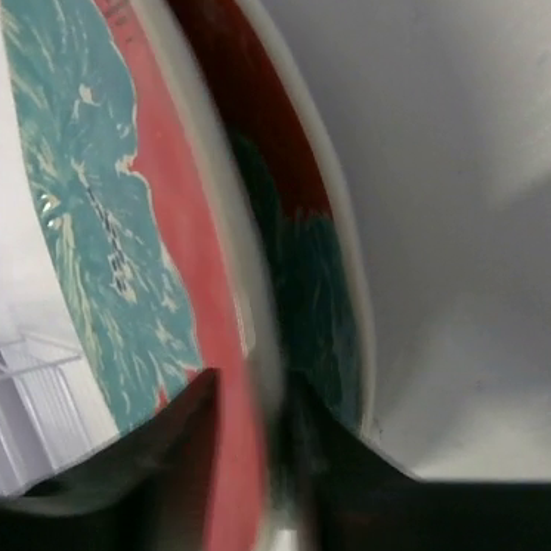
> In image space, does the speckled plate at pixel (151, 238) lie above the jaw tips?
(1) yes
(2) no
(1)
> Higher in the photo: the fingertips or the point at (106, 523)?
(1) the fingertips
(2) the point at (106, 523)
(1)
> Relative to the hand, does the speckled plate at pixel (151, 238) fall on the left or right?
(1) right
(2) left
(2)
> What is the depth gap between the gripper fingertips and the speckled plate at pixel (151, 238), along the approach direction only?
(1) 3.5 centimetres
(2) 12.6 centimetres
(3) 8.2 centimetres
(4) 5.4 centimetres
(4)
